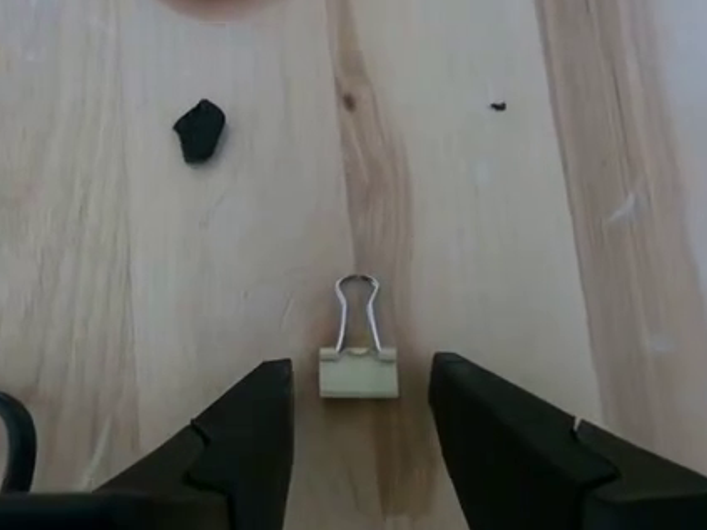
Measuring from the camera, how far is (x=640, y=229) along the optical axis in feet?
0.41

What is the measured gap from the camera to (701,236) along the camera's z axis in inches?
4.91

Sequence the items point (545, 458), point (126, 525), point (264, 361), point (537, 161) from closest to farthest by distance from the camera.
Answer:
point (126, 525) < point (545, 458) < point (264, 361) < point (537, 161)

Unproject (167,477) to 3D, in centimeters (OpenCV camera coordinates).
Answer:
(-2.1, 2.4, 5.9)

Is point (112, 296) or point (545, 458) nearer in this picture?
point (545, 458)

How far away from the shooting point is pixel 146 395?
109 mm

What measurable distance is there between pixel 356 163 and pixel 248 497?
0.248ft

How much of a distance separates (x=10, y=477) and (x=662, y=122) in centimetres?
15.8

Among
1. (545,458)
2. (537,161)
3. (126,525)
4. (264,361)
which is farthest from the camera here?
(537,161)

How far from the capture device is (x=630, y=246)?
0.403 ft

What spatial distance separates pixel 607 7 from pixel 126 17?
0.359ft

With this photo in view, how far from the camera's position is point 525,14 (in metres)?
0.13

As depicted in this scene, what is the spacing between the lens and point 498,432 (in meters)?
0.08

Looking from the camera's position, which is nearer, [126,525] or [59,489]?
[126,525]

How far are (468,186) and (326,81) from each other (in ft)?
0.13

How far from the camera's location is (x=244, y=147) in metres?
0.12

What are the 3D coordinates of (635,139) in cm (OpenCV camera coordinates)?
(6.3, -2.8, 12.6)

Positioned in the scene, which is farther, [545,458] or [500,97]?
[500,97]

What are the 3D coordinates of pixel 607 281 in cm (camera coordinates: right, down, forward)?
(5.5, 0.4, 12.1)

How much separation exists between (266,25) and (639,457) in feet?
0.35

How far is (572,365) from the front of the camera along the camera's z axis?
0.12m

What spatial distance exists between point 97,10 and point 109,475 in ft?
0.33

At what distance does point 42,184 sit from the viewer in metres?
0.11
